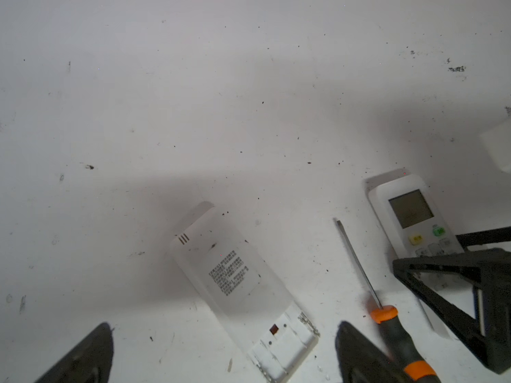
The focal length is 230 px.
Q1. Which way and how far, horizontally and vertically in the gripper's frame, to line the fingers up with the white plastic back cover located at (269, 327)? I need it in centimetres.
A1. right by 3.5 centimetres, then down by 6.6 centimetres

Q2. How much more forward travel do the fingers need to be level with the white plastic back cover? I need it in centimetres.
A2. 5.1 centimetres

